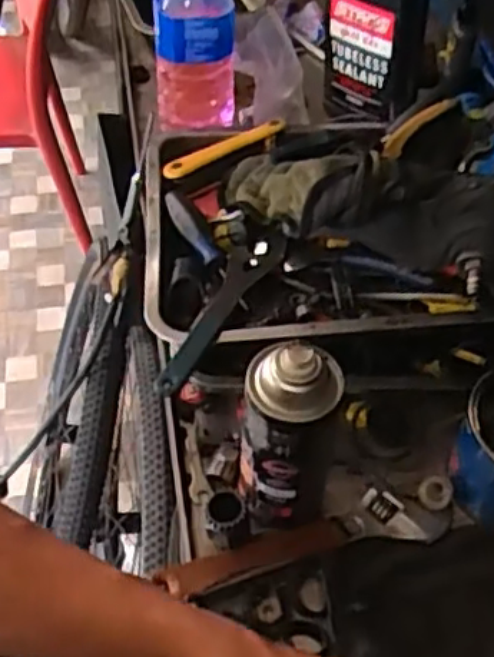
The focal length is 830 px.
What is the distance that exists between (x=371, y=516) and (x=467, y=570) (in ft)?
0.254

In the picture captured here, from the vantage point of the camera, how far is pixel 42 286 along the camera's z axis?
6.320 feet

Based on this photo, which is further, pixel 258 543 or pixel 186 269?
pixel 186 269

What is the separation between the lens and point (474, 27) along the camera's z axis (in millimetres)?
918

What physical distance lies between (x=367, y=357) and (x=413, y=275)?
0.081 m

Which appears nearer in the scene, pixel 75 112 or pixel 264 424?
pixel 264 424

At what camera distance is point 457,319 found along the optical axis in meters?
0.634

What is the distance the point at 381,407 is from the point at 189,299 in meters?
0.187

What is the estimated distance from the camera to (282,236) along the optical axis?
2.322 ft

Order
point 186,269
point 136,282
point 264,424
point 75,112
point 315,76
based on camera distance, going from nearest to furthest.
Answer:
point 264,424, point 186,269, point 136,282, point 315,76, point 75,112

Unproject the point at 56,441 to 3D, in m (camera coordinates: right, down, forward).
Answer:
(-0.297, 0.175, 1.305)

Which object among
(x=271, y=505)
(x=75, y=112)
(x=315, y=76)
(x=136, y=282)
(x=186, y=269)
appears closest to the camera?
(x=271, y=505)

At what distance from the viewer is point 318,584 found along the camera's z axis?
2.041ft

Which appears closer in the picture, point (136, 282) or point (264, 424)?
point (264, 424)

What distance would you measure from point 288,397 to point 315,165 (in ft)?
0.709

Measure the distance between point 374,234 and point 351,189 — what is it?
4.4cm

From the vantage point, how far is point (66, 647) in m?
0.409

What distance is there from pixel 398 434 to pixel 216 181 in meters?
0.286

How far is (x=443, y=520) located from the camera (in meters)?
0.647

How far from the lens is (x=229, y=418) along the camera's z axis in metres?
0.720

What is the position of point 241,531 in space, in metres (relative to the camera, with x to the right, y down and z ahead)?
(-0.004, 0.151, 0.632)

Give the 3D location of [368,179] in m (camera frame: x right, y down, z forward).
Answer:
(0.094, -0.115, 0.636)

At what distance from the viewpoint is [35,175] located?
2055 mm
